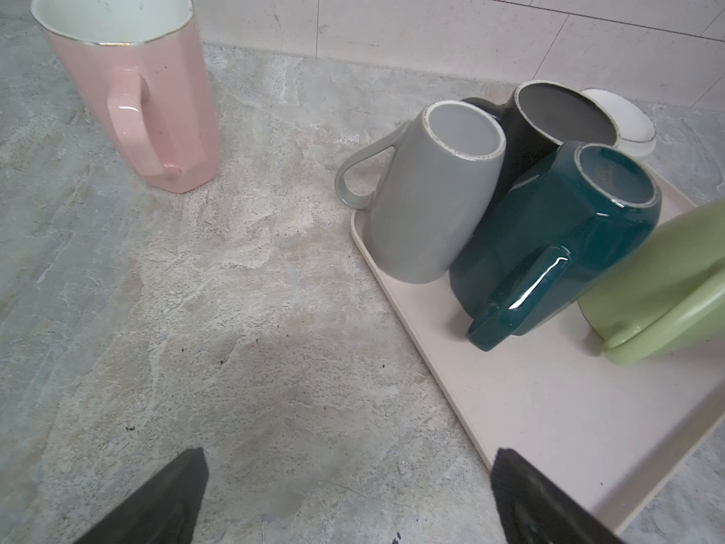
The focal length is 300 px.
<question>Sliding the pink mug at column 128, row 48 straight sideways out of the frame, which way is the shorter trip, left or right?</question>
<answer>Left</answer>
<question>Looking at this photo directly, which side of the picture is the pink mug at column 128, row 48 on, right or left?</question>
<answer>Left</answer>
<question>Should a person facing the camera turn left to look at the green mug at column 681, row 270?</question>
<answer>Yes</answer>
